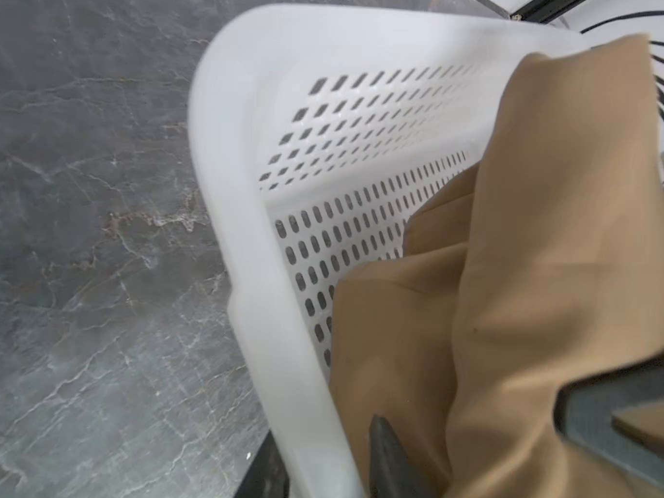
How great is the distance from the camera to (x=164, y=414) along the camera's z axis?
0.491ft

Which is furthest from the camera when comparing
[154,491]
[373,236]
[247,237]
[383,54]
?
[373,236]

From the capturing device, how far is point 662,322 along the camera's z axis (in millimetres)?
97

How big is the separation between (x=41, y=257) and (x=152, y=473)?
99 millimetres

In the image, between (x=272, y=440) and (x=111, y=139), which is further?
(x=111, y=139)

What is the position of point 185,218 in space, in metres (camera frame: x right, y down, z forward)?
(-0.074, -0.015, 0.163)

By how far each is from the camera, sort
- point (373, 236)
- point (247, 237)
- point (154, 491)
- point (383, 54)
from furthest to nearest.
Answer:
1. point (373, 236)
2. point (154, 491)
3. point (383, 54)
4. point (247, 237)

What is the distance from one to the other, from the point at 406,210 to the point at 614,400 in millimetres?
156

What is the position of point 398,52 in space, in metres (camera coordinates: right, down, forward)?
(0.025, -0.070, 0.123)

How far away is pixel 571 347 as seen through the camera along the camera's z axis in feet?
0.31

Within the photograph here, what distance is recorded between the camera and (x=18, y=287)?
0.12 metres

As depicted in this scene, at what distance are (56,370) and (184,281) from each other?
0.06 meters

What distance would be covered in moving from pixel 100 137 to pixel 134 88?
1.14 inches

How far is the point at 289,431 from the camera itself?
0.08 m

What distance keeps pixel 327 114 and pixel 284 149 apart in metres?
0.02

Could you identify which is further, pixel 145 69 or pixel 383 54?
pixel 145 69

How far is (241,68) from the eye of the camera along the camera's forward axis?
0.275 ft

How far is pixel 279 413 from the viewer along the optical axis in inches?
3.00

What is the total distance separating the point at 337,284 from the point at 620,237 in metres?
0.11

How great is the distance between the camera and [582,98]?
0.10 m

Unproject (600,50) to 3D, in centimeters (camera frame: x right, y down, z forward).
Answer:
(8.8, -6.1, 10.7)

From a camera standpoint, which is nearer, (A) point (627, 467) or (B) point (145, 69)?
(A) point (627, 467)

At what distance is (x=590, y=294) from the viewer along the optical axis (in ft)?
0.32
